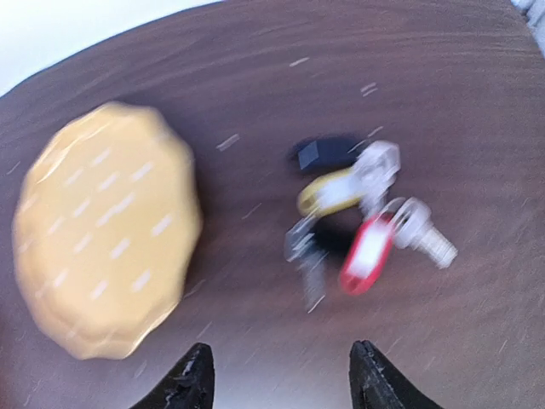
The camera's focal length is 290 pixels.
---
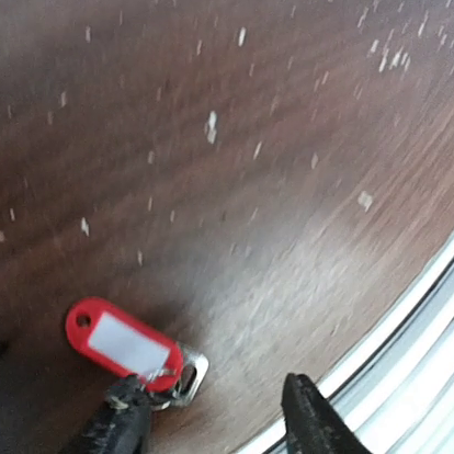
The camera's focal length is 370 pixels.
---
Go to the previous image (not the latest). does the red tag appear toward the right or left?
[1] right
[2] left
[1] right
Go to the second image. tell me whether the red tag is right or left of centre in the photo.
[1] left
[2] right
[1] left
